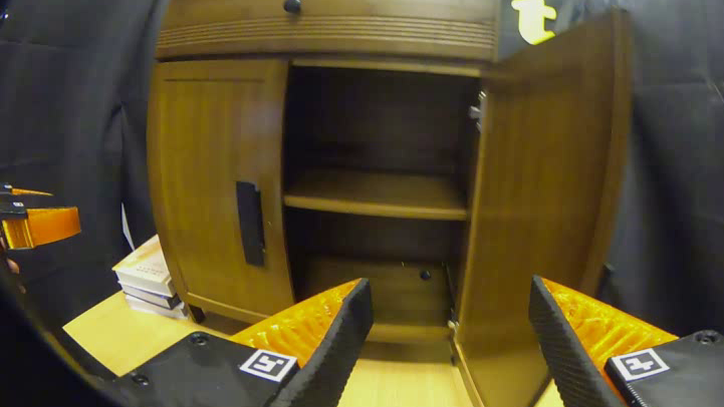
> Can you estimate how far point (371, 143) is from point (351, 243)? I need it in cm.
about 29.0 cm
> Range to point (354, 110)? I need it in cm.
about 69.6 cm
> How far is point (343, 270) from point (354, 110)? I need it in cm.
about 42.0 cm
> Find the depth of point (371, 143). I need it in cm.
about 71.7 cm
> distance from camera to point (351, 243)? I need it in cm.
about 82.2 cm
> How far away does point (448, 306) sit from the point where this was shot? I need it in cm.
about 60.8 cm
